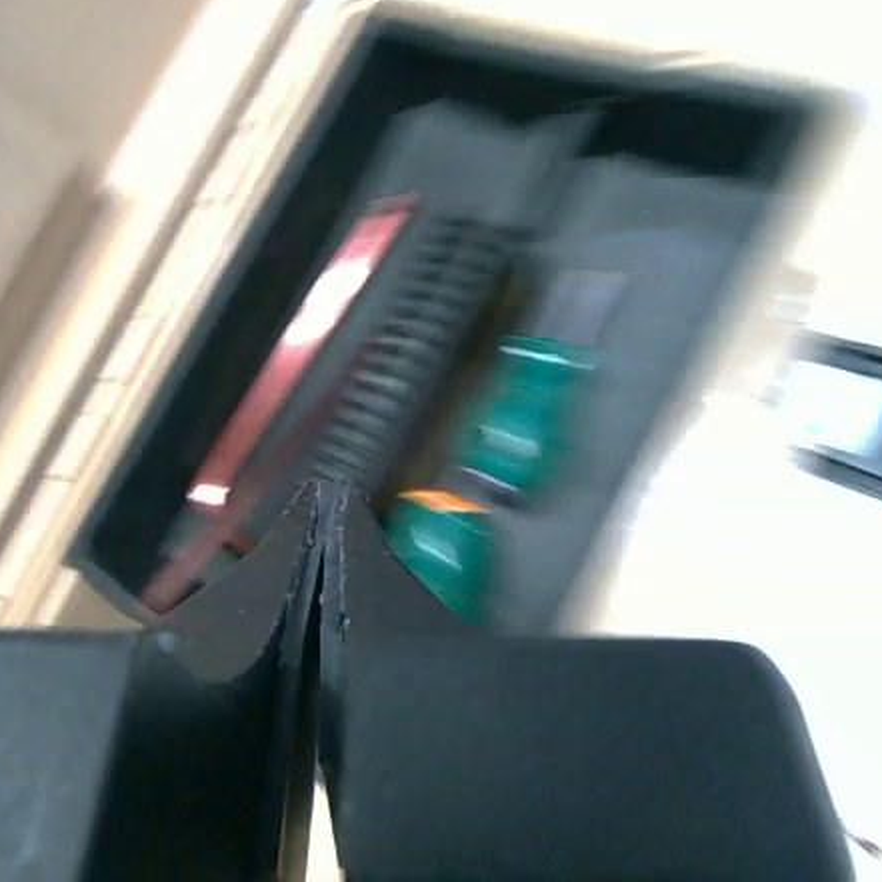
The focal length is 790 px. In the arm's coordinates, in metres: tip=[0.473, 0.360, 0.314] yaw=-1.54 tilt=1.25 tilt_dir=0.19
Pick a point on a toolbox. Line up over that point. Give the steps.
Toolbox: at (283, 77)
Where the gripper would land: (533, 586)
Gap right in the image ≈ -0.082 m
Gap up in the image ≈ 0.213 m
Image right, in the arm's axes = (cos(yaw), sin(yaw)) = (cos(-1.54), sin(-1.54)) = (0.031, -1.000)
Image up, in the arm's axes = (-sin(yaw), cos(yaw)) = (1.000, 0.031)
Move = gap right * image right + gap up * image up = -0.082 * (0.031, -1.000) + 0.213 * (1.000, 0.031) = (0.210, 0.089) m
New position = tip + move = (0.473, 0.360) + (0.210, 0.089) = (0.683, 0.449) m
Distance to move = sqrt(0.210^2 + 0.089^2) = 0.228 m
Lined up before the move (within 0.02 m)? 0.228 >= 0.02, so no
